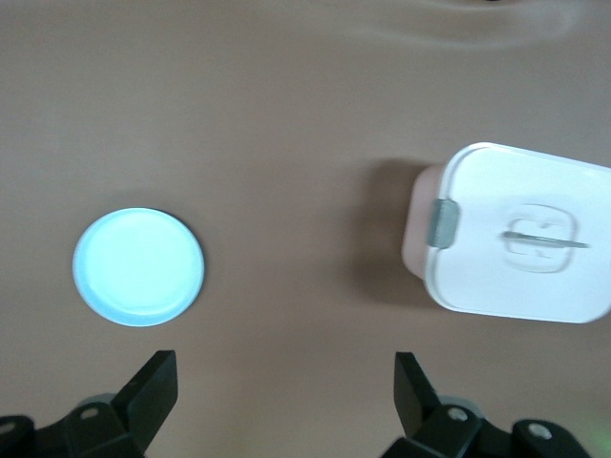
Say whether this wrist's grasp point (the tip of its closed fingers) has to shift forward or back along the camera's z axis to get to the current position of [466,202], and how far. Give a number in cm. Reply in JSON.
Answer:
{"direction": "forward", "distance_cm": 33.4}

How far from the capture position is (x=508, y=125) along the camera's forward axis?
664 mm

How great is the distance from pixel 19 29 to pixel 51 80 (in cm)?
7.4

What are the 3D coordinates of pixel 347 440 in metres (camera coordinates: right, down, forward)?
(0.072, 0.387, 0.686)

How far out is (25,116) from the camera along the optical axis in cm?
52.8

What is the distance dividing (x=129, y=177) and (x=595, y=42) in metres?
0.85

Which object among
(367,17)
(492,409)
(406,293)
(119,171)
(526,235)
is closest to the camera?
(526,235)

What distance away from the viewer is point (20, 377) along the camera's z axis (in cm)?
57.1

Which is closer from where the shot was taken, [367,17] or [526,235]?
[526,235]

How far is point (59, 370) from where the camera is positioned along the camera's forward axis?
0.58 m

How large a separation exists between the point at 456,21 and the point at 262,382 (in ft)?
2.31

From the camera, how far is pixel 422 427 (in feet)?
0.34

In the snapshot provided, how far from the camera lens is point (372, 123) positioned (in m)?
0.62

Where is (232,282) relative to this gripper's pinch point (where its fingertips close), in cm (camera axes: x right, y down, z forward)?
(-11.5, 2.0, 44.7)

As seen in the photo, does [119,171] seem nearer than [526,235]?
No

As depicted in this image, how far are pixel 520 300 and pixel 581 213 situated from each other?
0.16m

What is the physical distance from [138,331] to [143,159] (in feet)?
0.90

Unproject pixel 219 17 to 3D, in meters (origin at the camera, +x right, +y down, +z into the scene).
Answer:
(-0.136, -0.327, 0.557)

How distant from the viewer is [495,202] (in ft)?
1.66

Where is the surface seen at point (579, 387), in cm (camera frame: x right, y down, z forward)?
(56.9, 32.4, 76.9)

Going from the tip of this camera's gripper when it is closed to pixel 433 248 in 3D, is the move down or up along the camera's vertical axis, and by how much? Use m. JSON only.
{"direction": "up", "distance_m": 0.041}

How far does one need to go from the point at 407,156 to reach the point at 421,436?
591 millimetres

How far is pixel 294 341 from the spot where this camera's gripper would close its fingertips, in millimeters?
496

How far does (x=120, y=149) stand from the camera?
556 millimetres

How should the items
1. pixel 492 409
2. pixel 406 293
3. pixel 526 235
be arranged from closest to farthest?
pixel 526 235 → pixel 406 293 → pixel 492 409

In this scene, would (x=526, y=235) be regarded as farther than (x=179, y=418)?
No

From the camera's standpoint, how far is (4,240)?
543mm
